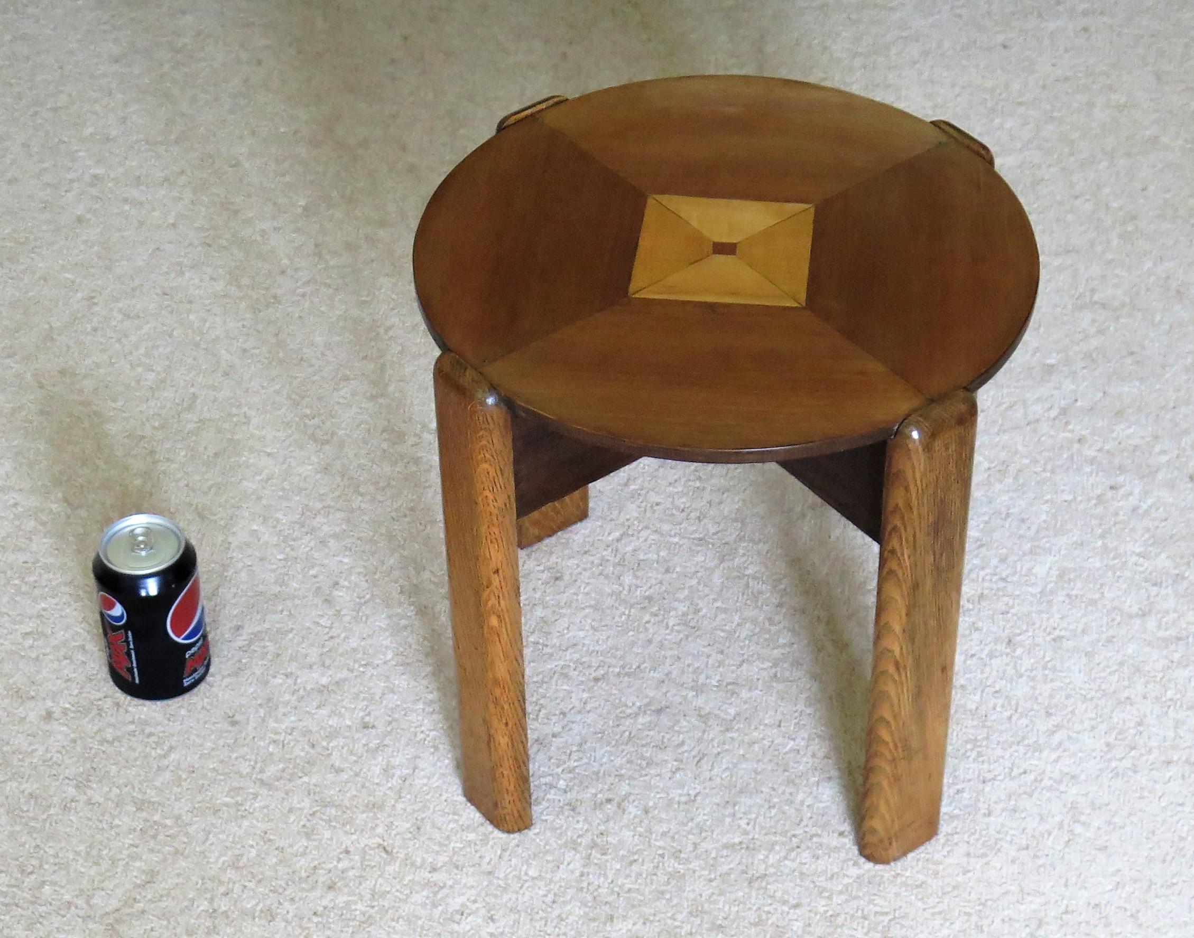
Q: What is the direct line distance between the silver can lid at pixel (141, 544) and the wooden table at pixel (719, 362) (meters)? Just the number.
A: 0.389
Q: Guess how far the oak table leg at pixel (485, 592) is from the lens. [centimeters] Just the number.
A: 128.5
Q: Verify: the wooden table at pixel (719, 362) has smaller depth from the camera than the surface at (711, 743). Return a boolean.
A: true
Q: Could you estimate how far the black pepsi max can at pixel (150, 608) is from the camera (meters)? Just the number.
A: 1.374
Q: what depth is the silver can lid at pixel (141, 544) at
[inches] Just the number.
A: 54.4
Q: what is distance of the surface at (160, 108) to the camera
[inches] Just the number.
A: 76.1
